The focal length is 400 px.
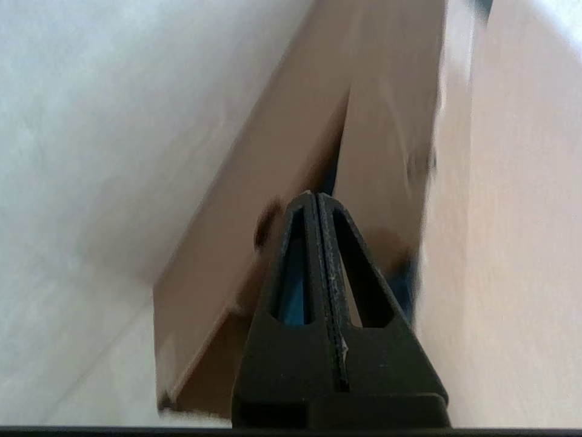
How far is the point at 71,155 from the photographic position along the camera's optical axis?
27.7 centimetres

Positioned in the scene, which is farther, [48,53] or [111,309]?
[111,309]

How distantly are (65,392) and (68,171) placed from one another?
25.8cm

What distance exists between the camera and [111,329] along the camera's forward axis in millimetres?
376

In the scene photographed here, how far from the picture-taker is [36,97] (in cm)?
24.9

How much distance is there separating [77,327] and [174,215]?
15.1 cm

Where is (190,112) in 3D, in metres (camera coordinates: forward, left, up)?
(0.284, 0.073, 0.077)

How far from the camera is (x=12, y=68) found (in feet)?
0.776

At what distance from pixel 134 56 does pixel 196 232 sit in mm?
141

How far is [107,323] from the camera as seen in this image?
371 millimetres

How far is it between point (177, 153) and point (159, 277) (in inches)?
4.91

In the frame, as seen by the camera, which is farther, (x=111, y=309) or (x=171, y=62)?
(x=111, y=309)

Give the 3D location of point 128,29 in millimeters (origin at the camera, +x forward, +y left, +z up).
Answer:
(243, 101, 118)

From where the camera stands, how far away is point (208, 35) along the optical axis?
0.850 ft

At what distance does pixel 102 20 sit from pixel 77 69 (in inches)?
1.37

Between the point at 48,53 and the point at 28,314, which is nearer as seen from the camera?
the point at 48,53

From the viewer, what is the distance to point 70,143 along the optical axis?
27.2 cm

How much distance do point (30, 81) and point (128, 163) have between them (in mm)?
79

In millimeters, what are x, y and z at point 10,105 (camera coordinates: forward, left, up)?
(248, 180, 73)

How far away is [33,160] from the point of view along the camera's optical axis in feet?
0.887

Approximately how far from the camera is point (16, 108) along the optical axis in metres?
0.249
